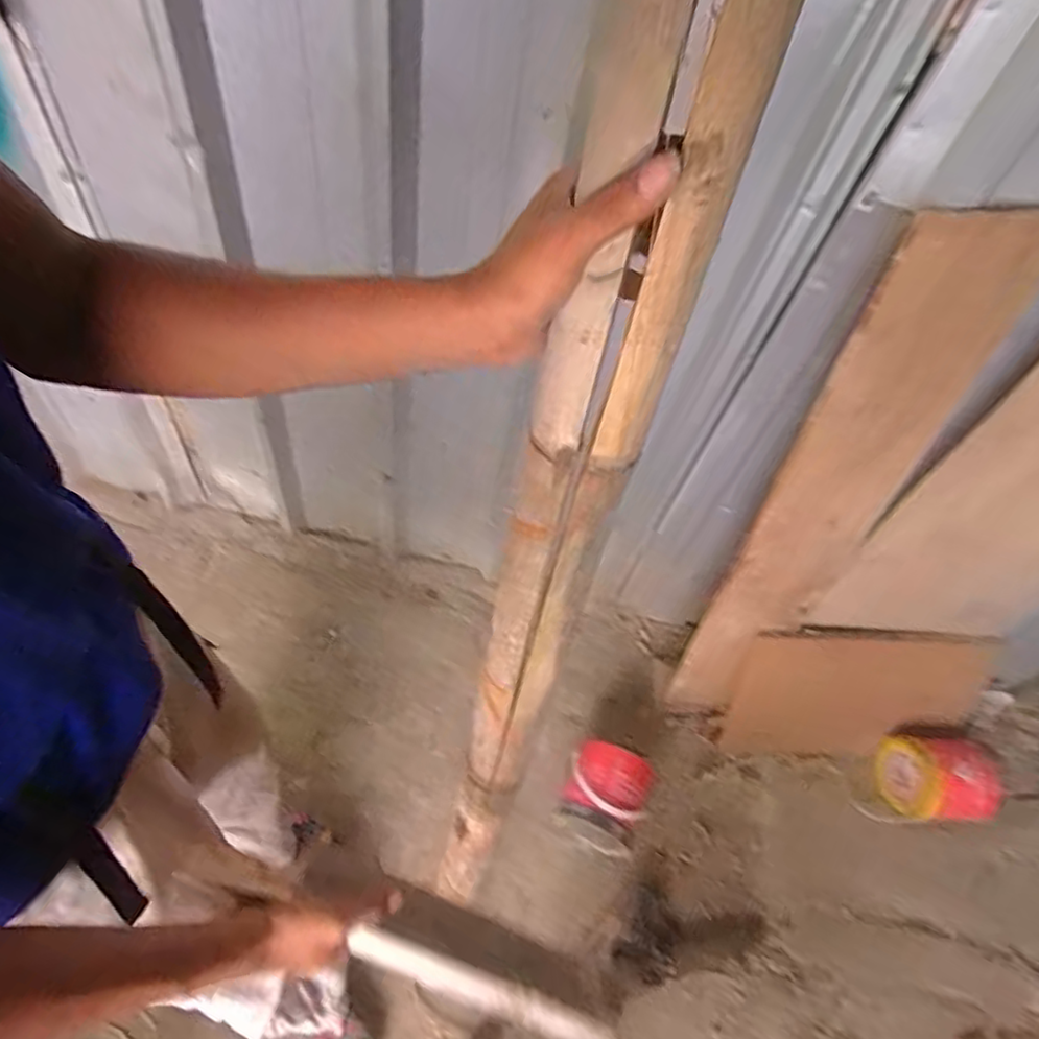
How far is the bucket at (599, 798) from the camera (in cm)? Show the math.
Edge pixels: (623, 747), (591, 847)
Physical size ≈ 20.0 cm
Size in the image = √((623 − 591)² + (847 − 747)²) = 105 px
Focal length ≈ 660 px
Depth = focal length × physical size ÷ size in the image = 660 × 20.0 ÷ 105 = 125.7 cm
